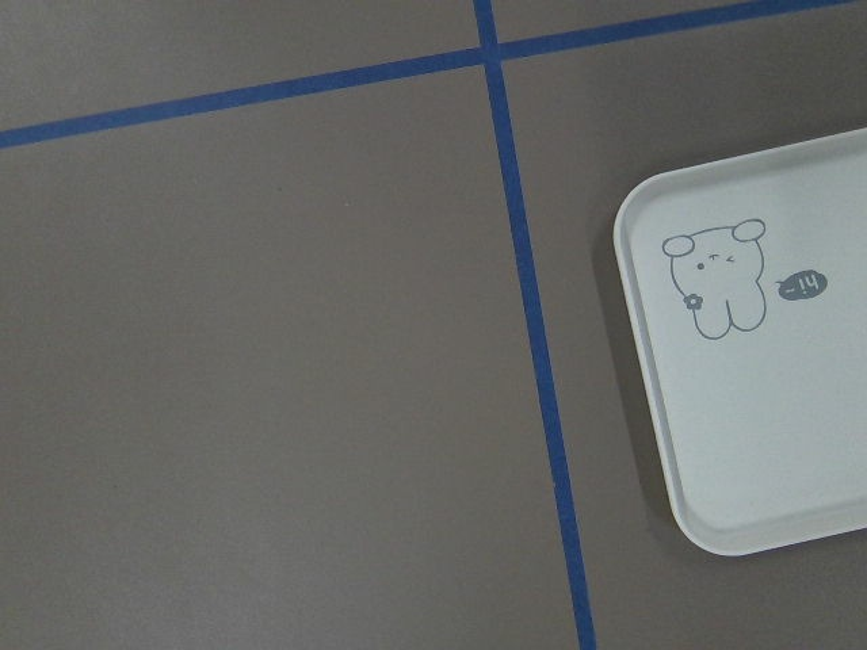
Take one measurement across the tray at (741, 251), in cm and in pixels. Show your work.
Actual size ≈ 22.1 cm
Edges: (734, 159), (816, 537)
Size in pixels = sqrt((816 - 734)^2 + (537 - 159)^2) = 387 px
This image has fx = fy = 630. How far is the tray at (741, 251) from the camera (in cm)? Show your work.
Depth = focal length * actual size / size in pixels = 630 * 22.1 / 387 = 36.0 cm
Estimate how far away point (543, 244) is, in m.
0.361
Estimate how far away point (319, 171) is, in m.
0.363
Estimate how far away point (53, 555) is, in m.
0.372
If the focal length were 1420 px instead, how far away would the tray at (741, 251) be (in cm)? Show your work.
Depth = focal length * actual size / size in pixels = 1420 * 22.1 / 387 = 81.1 cm
